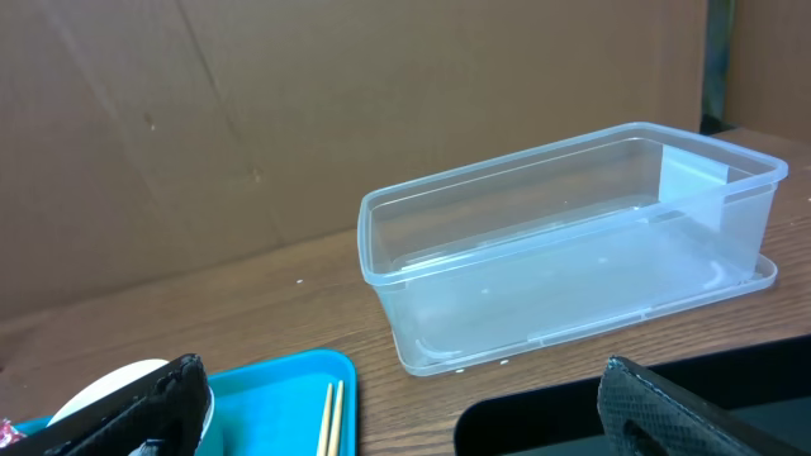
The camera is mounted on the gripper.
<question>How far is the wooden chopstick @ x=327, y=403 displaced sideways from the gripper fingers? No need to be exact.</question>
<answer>61 millimetres to the left.</answer>
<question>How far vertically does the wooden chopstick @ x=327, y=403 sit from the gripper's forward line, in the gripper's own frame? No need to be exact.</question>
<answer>198 millimetres down.</answer>
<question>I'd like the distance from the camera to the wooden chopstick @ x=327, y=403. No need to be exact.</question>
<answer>332 millimetres.</answer>
